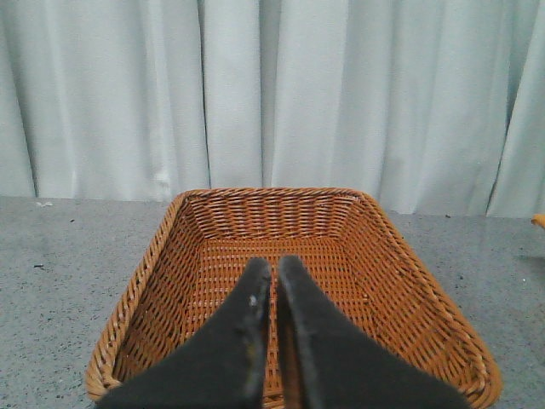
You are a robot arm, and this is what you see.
Looking at this photo, what's the depth of the spot at (x=292, y=68)?
[A] 59 cm
[B] 29 cm
[C] 15 cm
[D] 7 cm
=> A
From the spot at (x=283, y=249), how far is the spot at (x=529, y=138)?
[A] 79 cm
[B] 39 cm
=> B
I'd like the distance from the camera to the spot at (x=283, y=249).
[A] 28 cm
[B] 160 cm
[C] 89 cm
[D] 50 cm
=> D
Looking at this photo, what's the depth of the spot at (x=393, y=276)?
[A] 38 cm
[B] 149 cm
[C] 75 cm
[D] 296 cm
=> A
How far is the spot at (x=529, y=138) from me, looking through this camera?
[A] 13 cm
[B] 28 cm
[C] 60 cm
=> C
The spot at (x=47, y=50) — depth?
[A] 252 cm
[B] 60 cm
[C] 123 cm
=> B
Along the viewing direction, how far away is the spot at (x=337, y=246)?
[A] 51 cm
[B] 87 cm
=> A
how far away is the spot at (x=185, y=226) from the spot at (x=47, y=50)
[A] 21 cm
[B] 35 cm
=> B
